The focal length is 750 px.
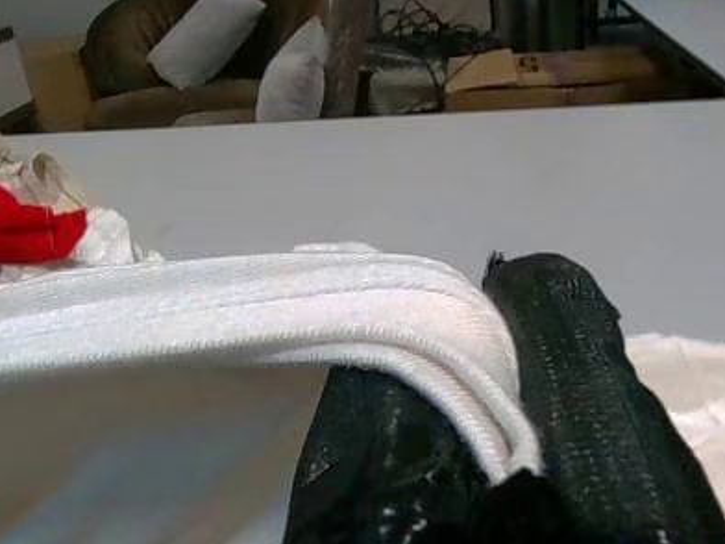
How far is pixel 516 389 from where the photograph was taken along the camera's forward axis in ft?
0.21

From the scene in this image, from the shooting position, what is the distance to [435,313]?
0.232ft

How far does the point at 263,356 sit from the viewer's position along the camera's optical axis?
7.7 centimetres

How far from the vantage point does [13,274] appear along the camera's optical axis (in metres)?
0.53

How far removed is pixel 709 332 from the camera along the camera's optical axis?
41.8 centimetres

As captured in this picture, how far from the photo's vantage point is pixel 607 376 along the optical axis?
2.52 inches

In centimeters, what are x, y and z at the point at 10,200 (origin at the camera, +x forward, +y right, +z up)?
(56.1, -25.9, 5.3)

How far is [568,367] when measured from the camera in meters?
0.07

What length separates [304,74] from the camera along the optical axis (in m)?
1.50

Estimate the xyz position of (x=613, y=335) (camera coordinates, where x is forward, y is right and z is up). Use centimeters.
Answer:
(7.0, 2.4, -0.6)

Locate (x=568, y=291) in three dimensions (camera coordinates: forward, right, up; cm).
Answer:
(7.6, 2.2, -0.2)

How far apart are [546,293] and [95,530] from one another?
0.11 m

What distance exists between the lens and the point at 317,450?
63 millimetres
